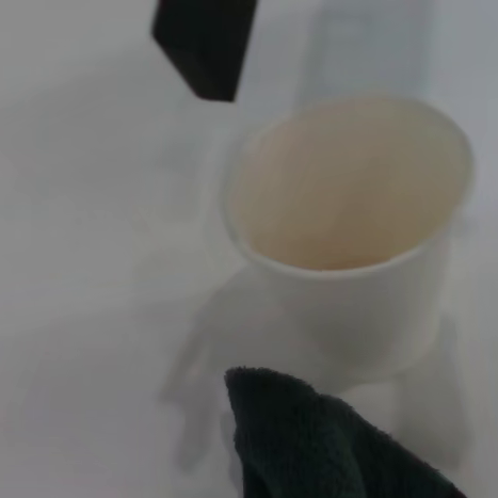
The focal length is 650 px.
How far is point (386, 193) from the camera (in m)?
0.224
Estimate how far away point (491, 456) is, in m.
0.209
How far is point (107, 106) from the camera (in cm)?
38.9
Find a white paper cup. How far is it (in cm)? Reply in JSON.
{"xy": [342, 196], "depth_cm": 23.2}
